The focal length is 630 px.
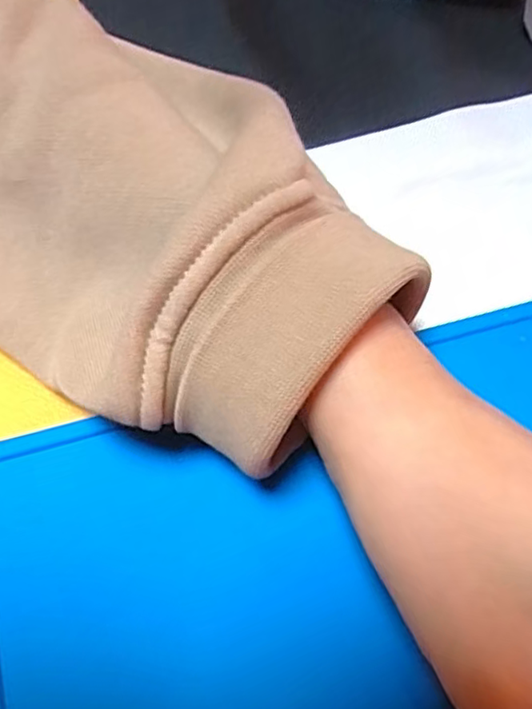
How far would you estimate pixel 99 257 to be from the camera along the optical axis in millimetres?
178

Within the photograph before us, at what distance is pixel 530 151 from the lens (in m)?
0.239

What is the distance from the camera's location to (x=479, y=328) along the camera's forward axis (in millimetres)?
207

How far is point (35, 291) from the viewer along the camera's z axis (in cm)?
18.8

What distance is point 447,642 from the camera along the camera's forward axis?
135 millimetres

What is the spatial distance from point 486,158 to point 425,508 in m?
0.153

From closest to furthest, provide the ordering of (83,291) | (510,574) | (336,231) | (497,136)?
(510,574) < (336,231) < (83,291) < (497,136)

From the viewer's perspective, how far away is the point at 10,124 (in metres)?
0.173

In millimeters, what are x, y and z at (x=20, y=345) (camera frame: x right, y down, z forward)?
(-73, -3, 188)

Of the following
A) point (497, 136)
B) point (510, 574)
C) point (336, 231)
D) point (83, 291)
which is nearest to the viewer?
point (510, 574)

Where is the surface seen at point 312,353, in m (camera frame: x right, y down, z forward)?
(0.010, 0.000, 0.141)

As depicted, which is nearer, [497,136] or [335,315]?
[335,315]

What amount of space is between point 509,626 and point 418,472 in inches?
1.39

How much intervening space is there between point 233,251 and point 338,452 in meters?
0.055

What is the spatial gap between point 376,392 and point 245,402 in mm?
31

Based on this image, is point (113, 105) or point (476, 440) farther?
point (113, 105)

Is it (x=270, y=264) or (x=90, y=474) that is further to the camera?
(x=90, y=474)

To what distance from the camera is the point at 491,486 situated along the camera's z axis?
142 mm

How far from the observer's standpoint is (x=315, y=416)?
0.505ft

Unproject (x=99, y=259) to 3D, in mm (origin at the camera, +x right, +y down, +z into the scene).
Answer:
(-47, -27, 178)

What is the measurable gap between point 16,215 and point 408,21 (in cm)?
18.9

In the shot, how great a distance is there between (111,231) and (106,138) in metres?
0.025

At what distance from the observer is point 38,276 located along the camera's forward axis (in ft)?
0.618
